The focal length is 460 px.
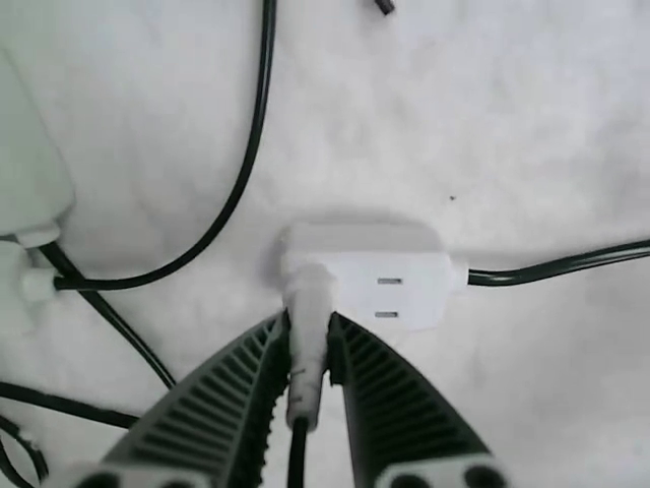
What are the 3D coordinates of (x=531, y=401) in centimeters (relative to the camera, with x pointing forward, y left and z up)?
(17.8, -8.4, -6.2)

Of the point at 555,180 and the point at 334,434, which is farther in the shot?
the point at 334,434

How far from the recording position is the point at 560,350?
0.163m

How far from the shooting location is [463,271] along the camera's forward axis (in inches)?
5.66

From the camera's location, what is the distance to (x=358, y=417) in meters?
0.093

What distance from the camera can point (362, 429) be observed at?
3.53 inches

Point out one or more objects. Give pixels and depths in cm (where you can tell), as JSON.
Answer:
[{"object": "white rectangular outlet socket block", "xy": [392, 266], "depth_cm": 13.8}, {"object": "small white two-prong plug", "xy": [308, 301], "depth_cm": 12.5}, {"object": "black cord", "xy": [559, 266]}]

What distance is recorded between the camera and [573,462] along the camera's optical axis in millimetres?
198

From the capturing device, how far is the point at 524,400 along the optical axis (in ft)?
0.584

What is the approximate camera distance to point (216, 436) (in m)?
0.084

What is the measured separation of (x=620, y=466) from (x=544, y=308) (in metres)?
0.106

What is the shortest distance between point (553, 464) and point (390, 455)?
0.159m

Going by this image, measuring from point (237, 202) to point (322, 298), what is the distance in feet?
0.122

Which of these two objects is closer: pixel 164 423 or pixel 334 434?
pixel 164 423

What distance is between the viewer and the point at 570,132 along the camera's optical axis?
0.121 metres

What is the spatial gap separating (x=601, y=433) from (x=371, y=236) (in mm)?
137

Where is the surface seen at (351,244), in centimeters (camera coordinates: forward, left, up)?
(13.8, -1.1, -0.1)

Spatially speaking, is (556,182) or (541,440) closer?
(556,182)
